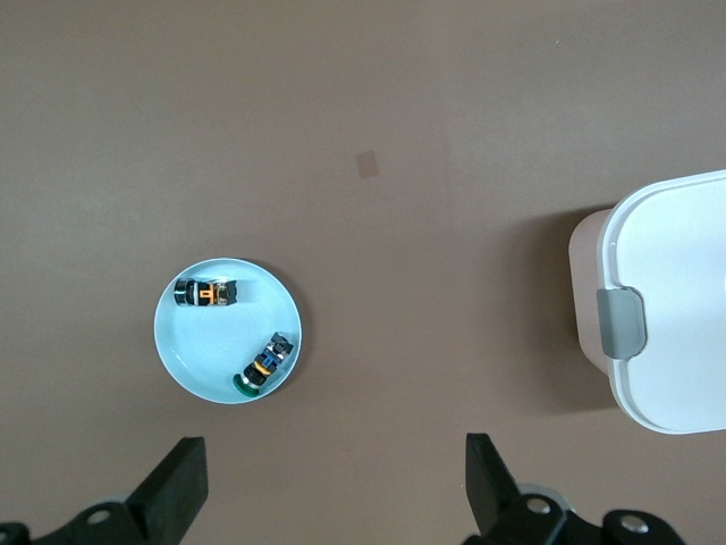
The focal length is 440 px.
**Set the gripper width for the light blue plate: how wide is it? (in cm) A rough figure will do. Return JSON.**
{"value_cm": 18}

